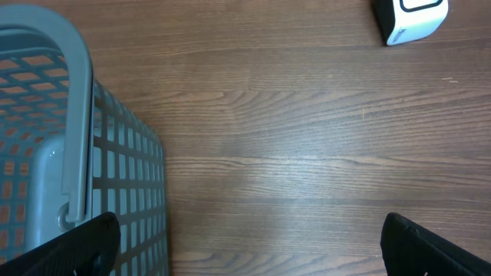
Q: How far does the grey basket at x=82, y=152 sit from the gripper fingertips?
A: Roughly 0.133 metres.
